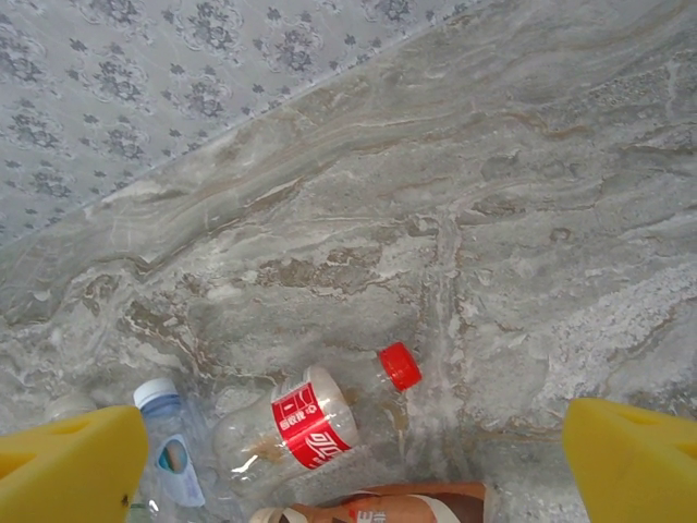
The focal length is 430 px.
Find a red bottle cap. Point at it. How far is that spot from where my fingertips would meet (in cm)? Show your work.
Where the fingertips would meet: pixel (354, 423), depth ≈ 9.3 cm
Red bottle cap: pixel (400, 365), depth ≈ 27.4 cm
Forward = object depth - fingertip depth = 27.4 - 9.3 = 18.1 cm
Right of the fingertips ≈ 3.1 cm
Down from the fingertips ≈ 3.1 cm
Straight-line distance = √(forward² + right² + down²) = √(18.1² + 3.1² + 3.1²) = 18.6 cm
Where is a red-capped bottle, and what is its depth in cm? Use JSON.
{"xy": [316, 416], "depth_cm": 26.3}
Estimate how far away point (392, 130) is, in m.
0.41
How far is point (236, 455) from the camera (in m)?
0.33
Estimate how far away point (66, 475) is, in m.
0.07
